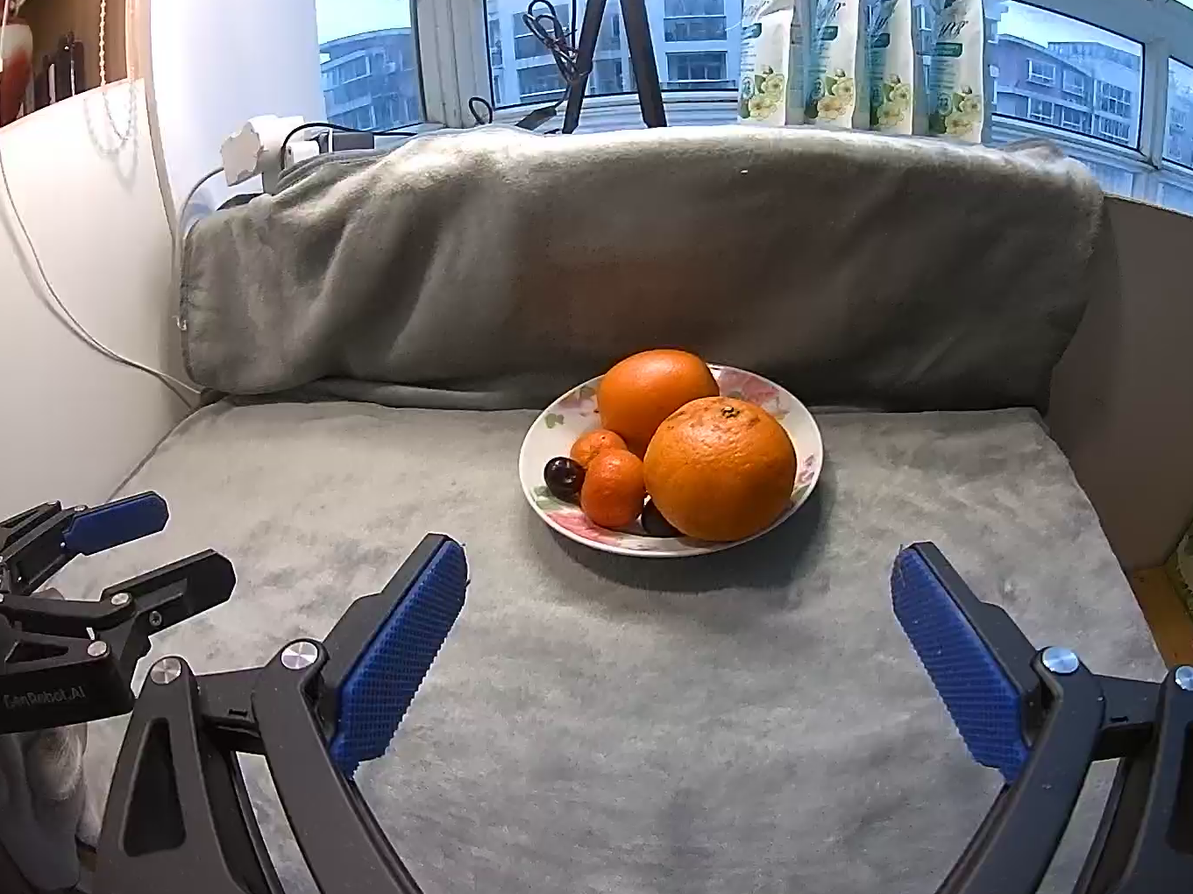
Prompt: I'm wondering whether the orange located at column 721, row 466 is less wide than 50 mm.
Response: No.

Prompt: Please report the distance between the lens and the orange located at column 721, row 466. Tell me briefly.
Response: Around 238 mm.

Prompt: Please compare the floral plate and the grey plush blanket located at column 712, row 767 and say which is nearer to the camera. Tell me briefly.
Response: The grey plush blanket.

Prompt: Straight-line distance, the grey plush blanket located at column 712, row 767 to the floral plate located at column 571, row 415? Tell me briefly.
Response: I get 243 mm.

